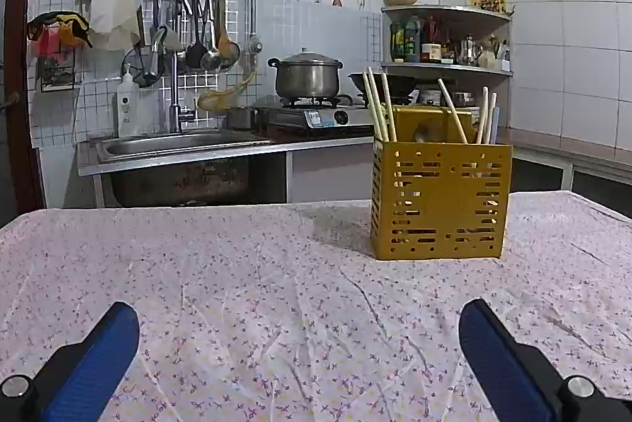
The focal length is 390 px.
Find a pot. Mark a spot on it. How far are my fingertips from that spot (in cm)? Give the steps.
Where the fingertips would meet: pixel (295, 298), depth ≈ 13.1 cm
Pot: pixel (309, 74), depth ≈ 139.5 cm
Forward = object depth - fingertip depth = 139.5 - 13.1 = 126.4 cm
Right of the fingertips ≈ 4.8 cm
Down from the fingertips ≈ -48.5 cm
Total distance = √(forward² + right² + down²) = √(126.4² + 4.8² + (-48.5)²) = 135.5 cm
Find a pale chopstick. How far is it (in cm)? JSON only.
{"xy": [459, 128], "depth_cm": 43.6}
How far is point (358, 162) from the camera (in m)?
1.437
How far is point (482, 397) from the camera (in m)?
0.207
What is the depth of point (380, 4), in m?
1.971
